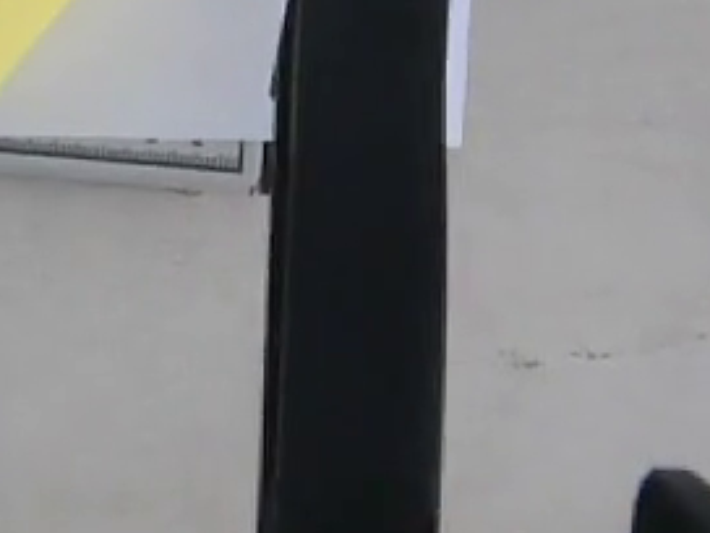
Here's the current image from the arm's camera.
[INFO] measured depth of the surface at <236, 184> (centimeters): 27.7
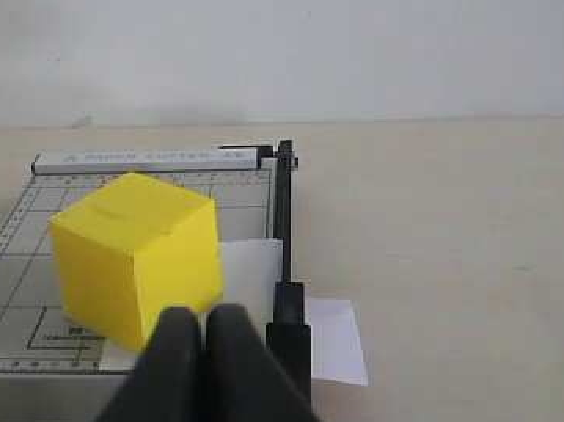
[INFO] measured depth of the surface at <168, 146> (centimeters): 66.4
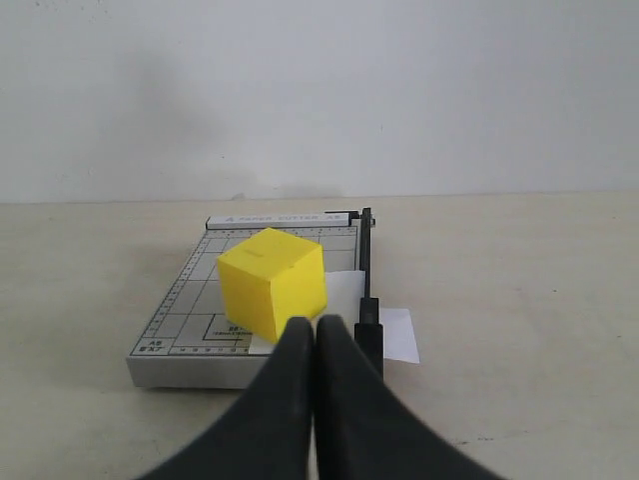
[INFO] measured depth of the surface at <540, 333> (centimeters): 42.2
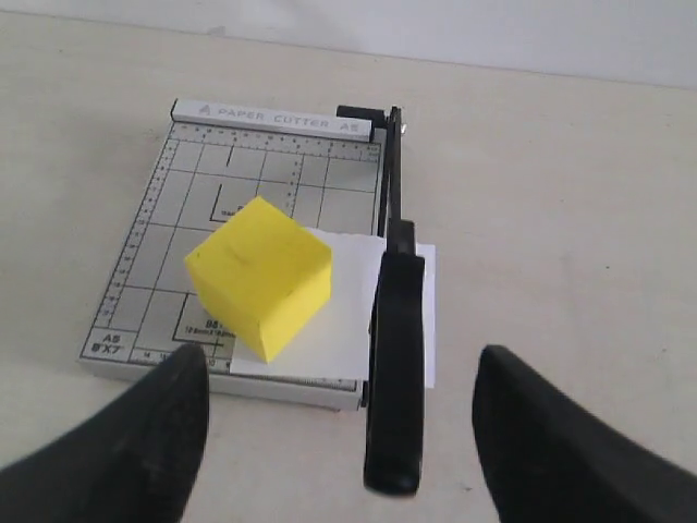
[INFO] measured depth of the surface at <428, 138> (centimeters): 49.3
